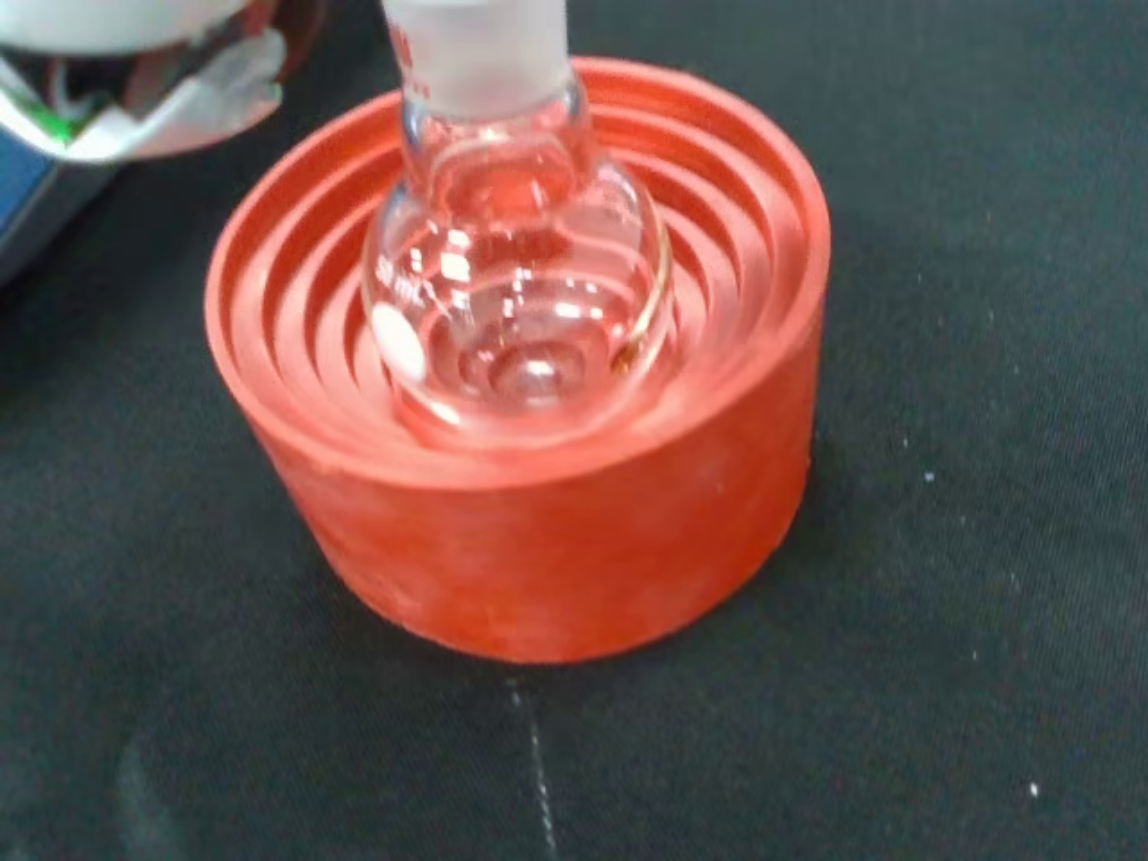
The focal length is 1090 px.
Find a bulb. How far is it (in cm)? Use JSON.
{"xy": [515, 255], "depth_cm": 15.7}
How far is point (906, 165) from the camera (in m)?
0.240
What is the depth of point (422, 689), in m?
0.175
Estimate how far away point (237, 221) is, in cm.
17.7
